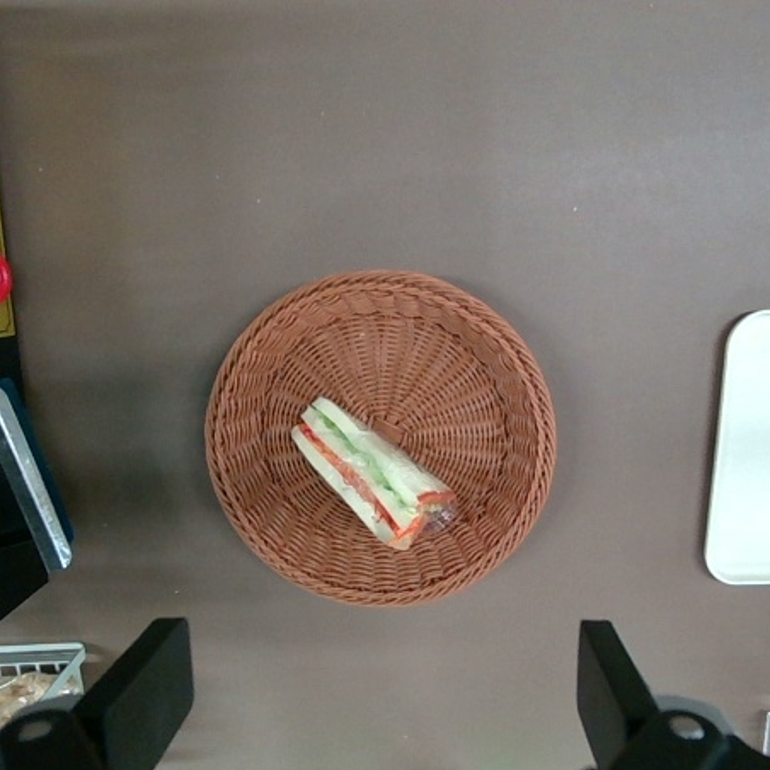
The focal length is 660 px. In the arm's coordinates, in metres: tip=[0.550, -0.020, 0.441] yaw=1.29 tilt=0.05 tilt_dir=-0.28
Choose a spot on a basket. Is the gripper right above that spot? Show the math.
Basket: pixel (402, 348)
Where the gripper would land: (421, 372)
Gap right in the image: about -0.017 m
Gap up in the image: about 0.021 m
Image right, in the arm's axes = (cos(yaw), sin(yaw)) = (cos(1.29), sin(1.29)) = (0.277, 0.961)
Image up, in the arm's axes = (-sin(yaw), cos(yaw)) = (-0.961, 0.277)
Move = gap right * image right + gap up * image up = -0.017 * (0.277, 0.961) + 0.021 * (-0.961, 0.277) = (-0.025, -0.011) m
New position = tip + move = (0.550, -0.020) + (-0.025, -0.011) = (0.525, -0.031) m
Length of the move = sqrt((-0.025)^2 + (-0.011)^2) = 0.027 m
Lined up (within 0.02 m)? 0.027 >= 0.02, so no
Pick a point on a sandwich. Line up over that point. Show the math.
Sandwich: pixel (394, 494)
Where the gripper would land: (421, 372)
Gap right in the image: about -0.021 m
Gap up in the image: about -0.079 m
Image right, in the arm's axes = (cos(yaw), sin(yaw)) = (cos(1.29), sin(1.29)) = (0.277, 0.961)
Image up, in the arm's axes = (-sin(yaw), cos(yaw)) = (-0.961, 0.277)
Move = gap right * image right + gap up * image up = -0.021 * (0.277, 0.961) + (-0.079) * (-0.961, 0.277) = (0.070, -0.042) m
New position = tip + move = (0.550, -0.020) + (0.070, -0.042) = (0.620, -0.062) m
Length of the move = sqrt(0.070^2 + (-0.042)^2) = 0.082 m
Lined up to begin with (within 0.02 m)? 0.082 >= 0.02, so no
